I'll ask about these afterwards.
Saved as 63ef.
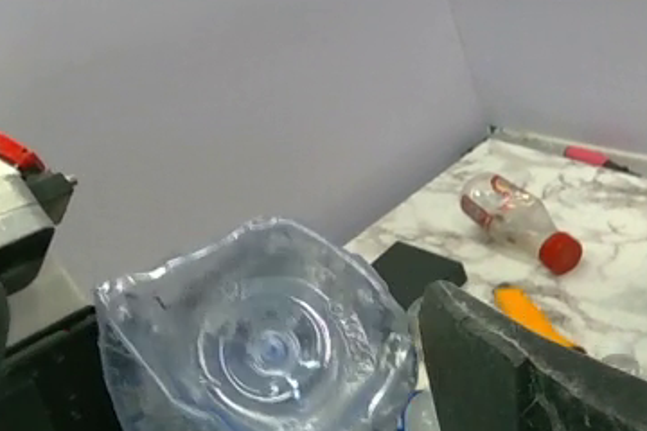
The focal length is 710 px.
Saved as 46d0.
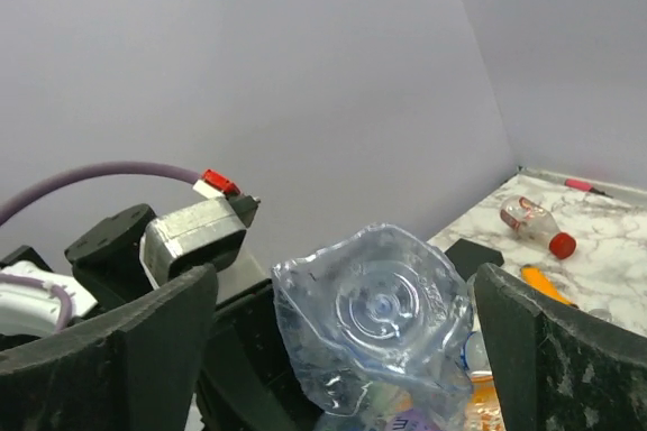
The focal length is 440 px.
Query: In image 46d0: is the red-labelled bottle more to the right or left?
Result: right
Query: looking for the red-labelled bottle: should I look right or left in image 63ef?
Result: right
